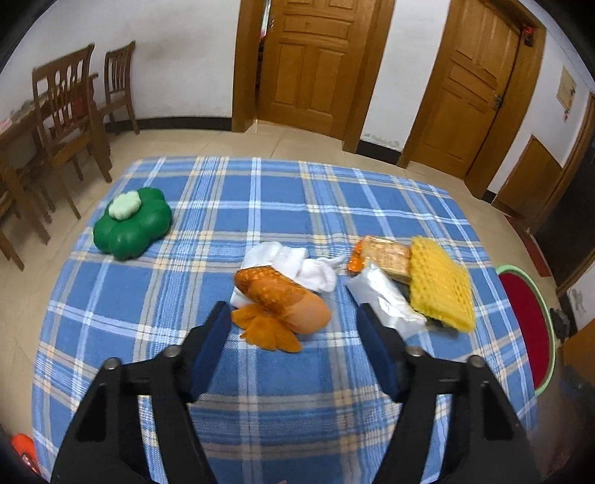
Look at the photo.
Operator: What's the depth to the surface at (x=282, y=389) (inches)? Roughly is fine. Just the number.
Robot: 5
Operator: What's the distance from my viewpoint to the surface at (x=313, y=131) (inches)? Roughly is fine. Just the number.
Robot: 70
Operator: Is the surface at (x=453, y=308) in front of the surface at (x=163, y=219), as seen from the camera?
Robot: Yes.
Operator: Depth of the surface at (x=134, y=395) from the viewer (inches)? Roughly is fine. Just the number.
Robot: 2
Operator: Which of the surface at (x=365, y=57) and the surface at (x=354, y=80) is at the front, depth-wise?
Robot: surface at (x=365, y=57)
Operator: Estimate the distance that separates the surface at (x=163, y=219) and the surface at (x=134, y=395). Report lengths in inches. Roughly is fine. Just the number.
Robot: 7
